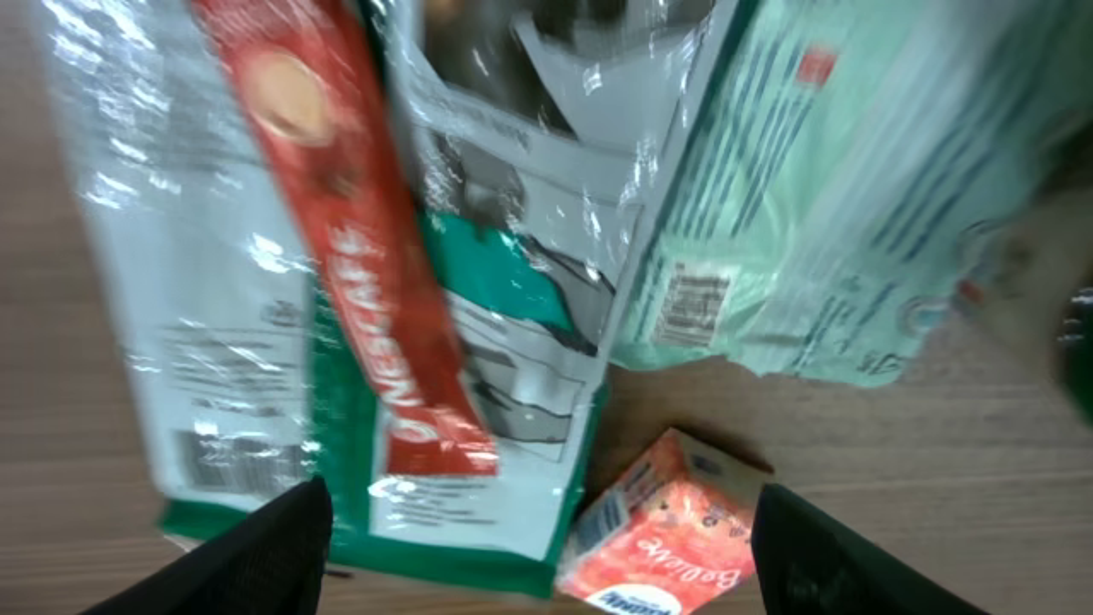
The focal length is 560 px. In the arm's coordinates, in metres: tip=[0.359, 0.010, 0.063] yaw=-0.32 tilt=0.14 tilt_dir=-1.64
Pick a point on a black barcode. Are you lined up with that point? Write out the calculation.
Black barcode: at (695, 292)
Spot straight below the gripper: (533, 289)
Offset right in the picture ~ 0.037 m
Offset up in the picture ~ 0.014 m
Picture right, in the arm's axes = (cos(yaw), sin(yaw)) = (cos(-0.32), sin(-0.32)) = (0.949, -0.315)
Picture up, in the arm's axes = (-sin(yaw), cos(yaw)) = (0.315, 0.949)
Move = offset right * picture right + offset up * picture up = 0.037 * (0.949, -0.315) + 0.014 * (0.315, 0.949) = (0.040, 0.002) m
Goal = tip + move = (0.359, 0.010) + (0.040, 0.002) = (0.399, 0.012) m
Length of the move = sqrt(0.040**2 + 0.002**2) = 0.040 m
Lined up (within 0.02 m)? 0.040 >= 0.02, so no
